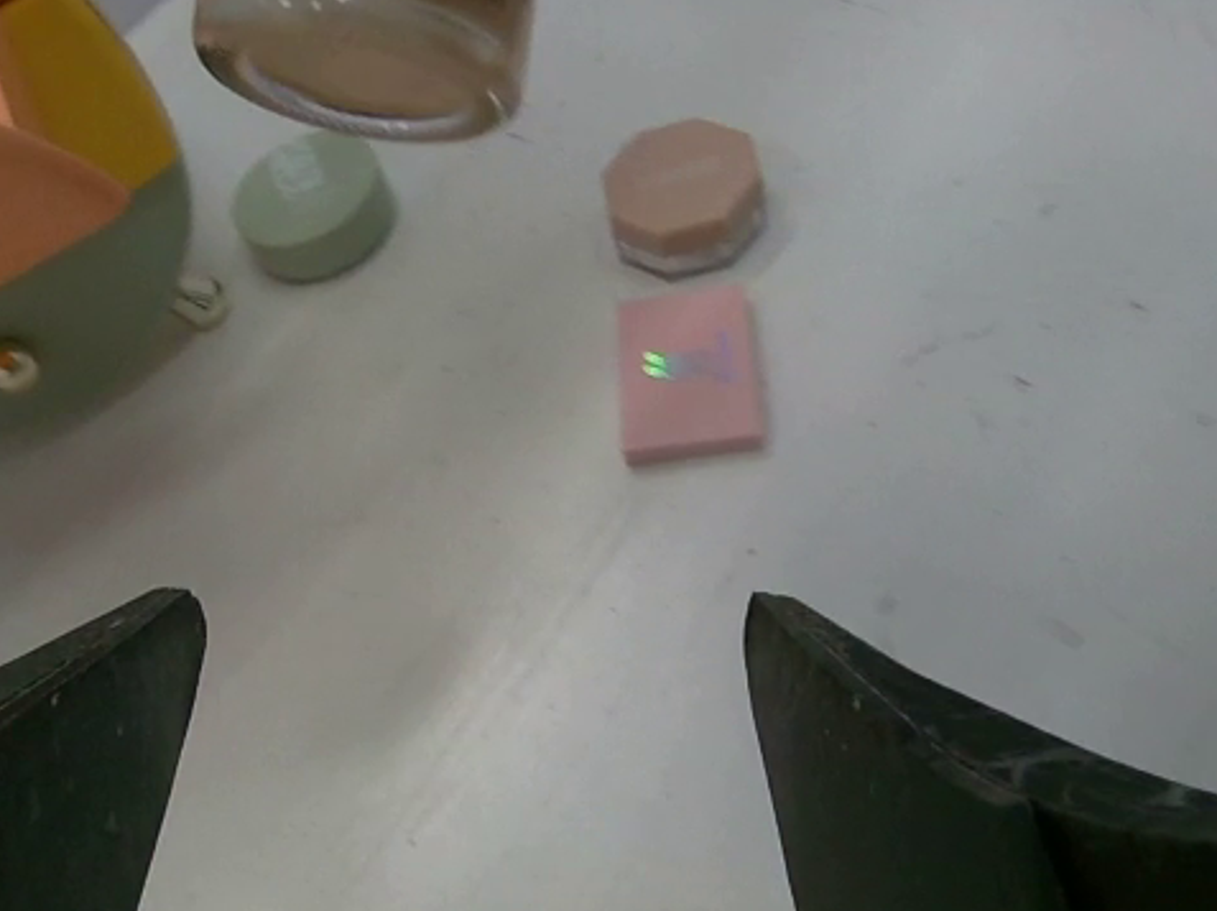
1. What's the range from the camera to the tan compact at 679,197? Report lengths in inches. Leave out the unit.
16.1
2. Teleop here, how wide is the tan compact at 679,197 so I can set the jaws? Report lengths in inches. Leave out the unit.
2.5
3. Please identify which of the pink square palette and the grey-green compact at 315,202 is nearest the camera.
pink square palette
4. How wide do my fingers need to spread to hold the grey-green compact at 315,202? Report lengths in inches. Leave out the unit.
2.8
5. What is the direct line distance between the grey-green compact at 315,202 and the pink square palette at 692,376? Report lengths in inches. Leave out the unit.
8.0
